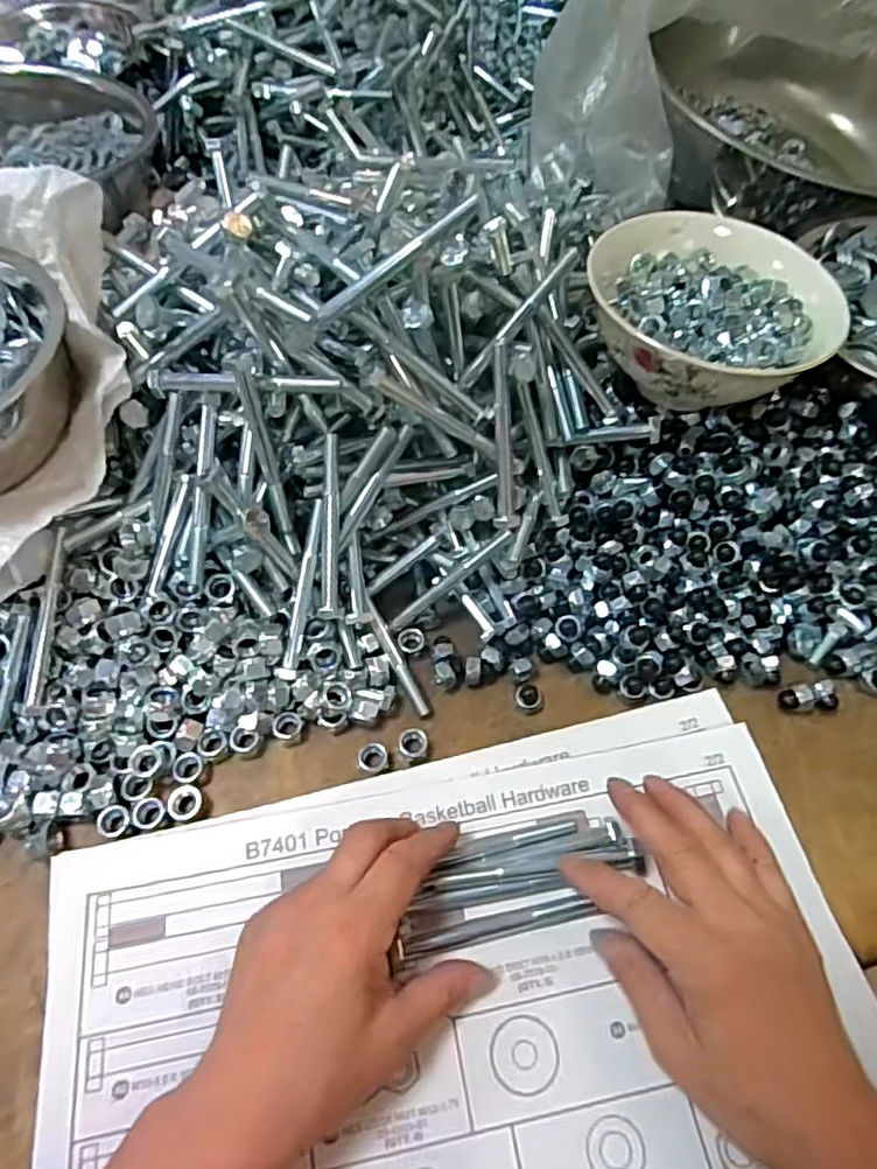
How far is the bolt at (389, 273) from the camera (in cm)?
35.0
